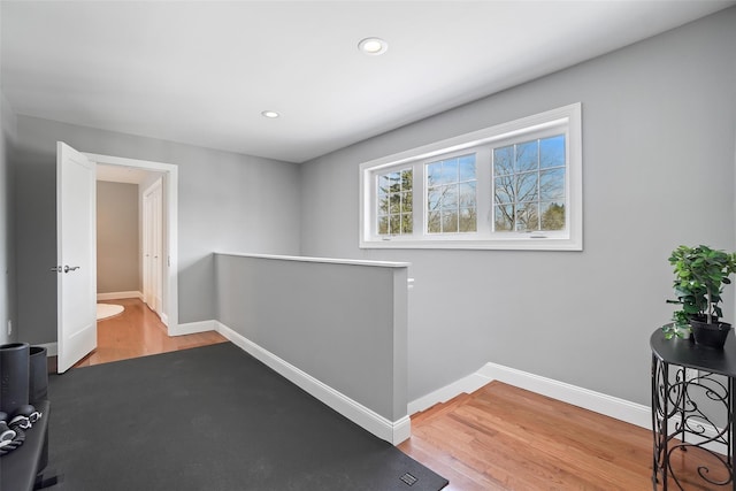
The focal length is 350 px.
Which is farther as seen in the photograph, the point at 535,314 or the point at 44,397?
the point at 535,314

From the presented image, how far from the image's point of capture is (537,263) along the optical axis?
257cm

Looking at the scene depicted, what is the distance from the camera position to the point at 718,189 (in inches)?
73.5

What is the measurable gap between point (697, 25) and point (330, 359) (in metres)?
2.94

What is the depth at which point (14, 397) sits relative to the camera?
1.47m

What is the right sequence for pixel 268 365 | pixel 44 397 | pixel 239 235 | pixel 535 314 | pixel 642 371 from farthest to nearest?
pixel 239 235 > pixel 268 365 > pixel 535 314 > pixel 642 371 > pixel 44 397

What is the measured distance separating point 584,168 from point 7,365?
328 cm

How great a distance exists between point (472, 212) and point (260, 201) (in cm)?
312

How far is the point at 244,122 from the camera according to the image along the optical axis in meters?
3.57

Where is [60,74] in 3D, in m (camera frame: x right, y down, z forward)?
(-2.26, -1.26, 2.55)

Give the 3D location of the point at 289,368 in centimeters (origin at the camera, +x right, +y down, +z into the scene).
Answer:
(-65, 101, 284)

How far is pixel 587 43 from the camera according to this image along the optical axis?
7.02 ft

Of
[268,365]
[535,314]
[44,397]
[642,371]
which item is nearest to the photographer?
[44,397]

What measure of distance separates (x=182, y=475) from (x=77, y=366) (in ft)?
7.41

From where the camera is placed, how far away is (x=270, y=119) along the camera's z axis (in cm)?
348

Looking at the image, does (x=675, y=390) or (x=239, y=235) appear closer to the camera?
(x=675, y=390)

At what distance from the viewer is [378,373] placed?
6.62 ft

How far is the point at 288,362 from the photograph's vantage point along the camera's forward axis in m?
2.89

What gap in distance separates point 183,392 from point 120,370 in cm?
88

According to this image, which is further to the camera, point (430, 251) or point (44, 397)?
point (430, 251)

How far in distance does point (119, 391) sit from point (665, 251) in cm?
382

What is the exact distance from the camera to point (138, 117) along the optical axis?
3418mm

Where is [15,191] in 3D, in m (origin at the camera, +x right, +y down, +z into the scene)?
(-3.36, -0.52, 3.31)
